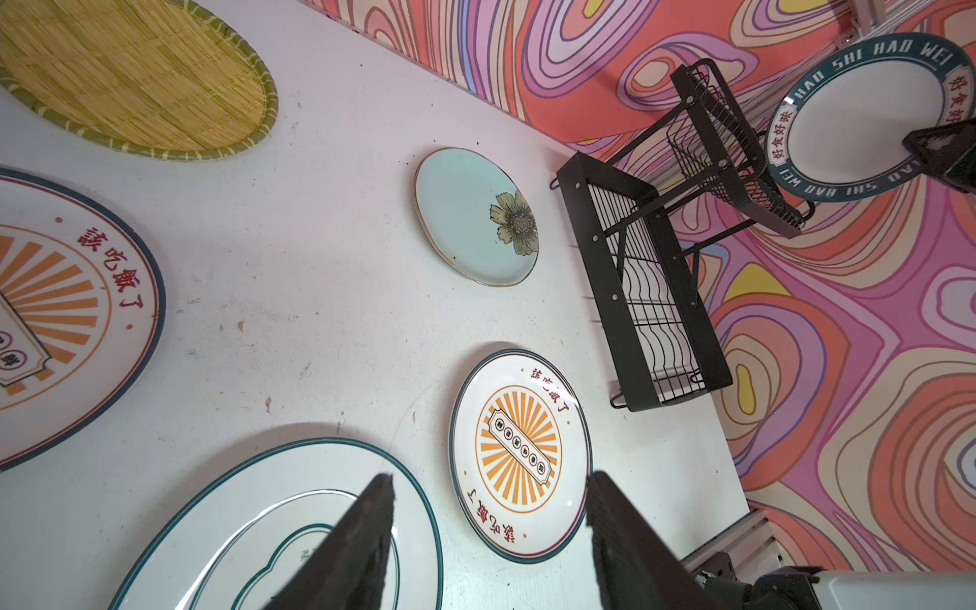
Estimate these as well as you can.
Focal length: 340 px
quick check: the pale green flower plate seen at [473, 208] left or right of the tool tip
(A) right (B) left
(B)
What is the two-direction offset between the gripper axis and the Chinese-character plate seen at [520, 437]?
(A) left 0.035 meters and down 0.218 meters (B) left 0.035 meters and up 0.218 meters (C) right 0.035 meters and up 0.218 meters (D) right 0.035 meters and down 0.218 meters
(D)
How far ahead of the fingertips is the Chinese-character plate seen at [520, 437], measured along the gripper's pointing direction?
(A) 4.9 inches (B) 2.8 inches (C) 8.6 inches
(C)
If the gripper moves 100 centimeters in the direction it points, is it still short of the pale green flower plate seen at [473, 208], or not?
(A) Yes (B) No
(B)
